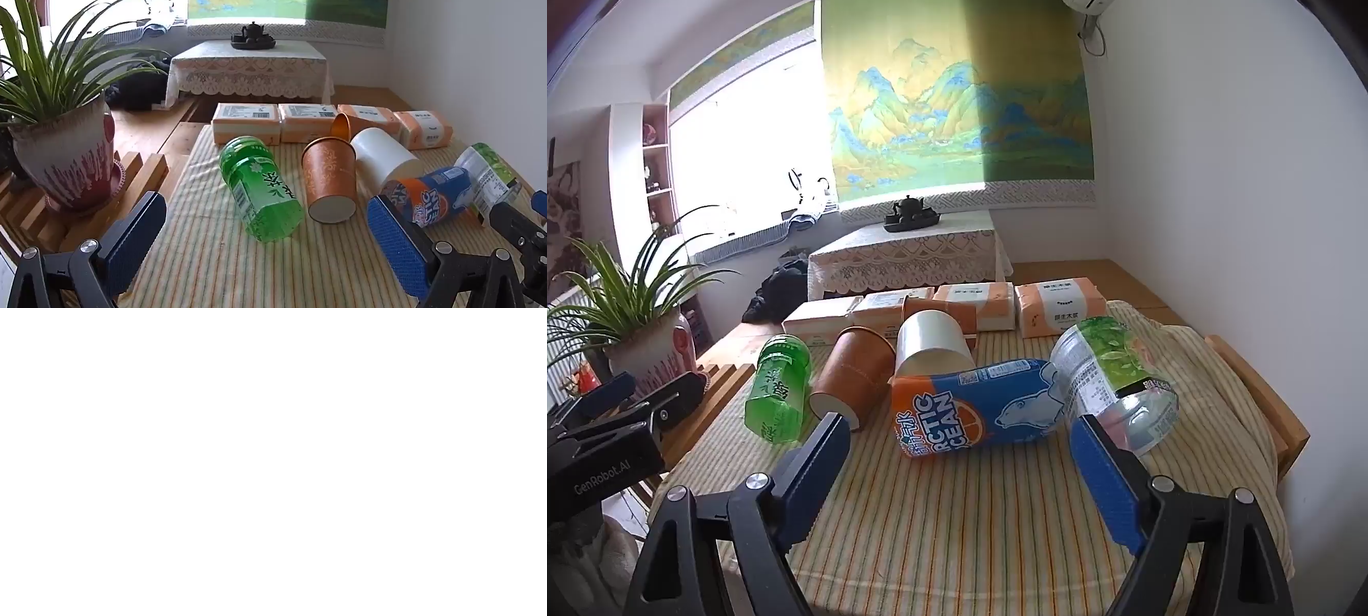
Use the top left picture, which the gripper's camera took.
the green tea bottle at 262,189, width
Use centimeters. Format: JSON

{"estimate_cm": 5.4}

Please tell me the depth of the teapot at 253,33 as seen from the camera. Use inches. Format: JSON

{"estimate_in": 49.4}

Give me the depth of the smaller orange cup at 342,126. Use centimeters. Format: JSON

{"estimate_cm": 38.6}

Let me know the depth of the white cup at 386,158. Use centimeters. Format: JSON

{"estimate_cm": 26.6}

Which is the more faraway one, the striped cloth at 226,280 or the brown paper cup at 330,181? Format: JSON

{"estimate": "brown paper cup"}

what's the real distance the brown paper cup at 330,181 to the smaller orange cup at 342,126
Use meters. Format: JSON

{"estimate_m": 0.159}

